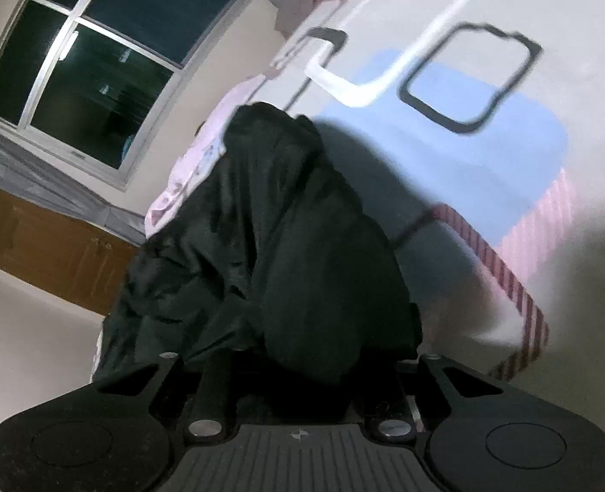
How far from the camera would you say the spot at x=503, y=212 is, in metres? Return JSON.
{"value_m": 0.135}

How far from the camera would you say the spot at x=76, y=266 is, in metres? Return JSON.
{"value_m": 1.996}

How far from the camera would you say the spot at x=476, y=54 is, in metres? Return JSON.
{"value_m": 0.182}

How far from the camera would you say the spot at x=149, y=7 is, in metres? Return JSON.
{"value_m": 1.347}

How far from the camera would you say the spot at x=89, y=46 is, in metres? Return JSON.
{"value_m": 1.354}

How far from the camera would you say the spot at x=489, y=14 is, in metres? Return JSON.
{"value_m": 0.182}

